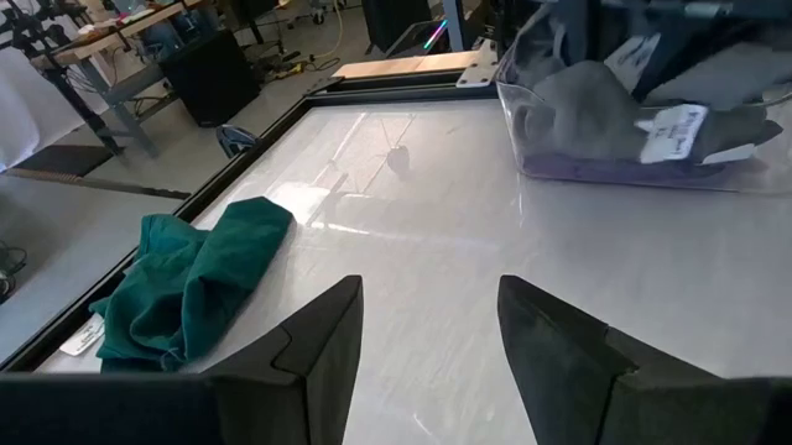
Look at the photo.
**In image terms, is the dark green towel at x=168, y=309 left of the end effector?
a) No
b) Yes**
b)

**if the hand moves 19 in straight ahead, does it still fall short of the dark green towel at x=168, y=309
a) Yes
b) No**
b)

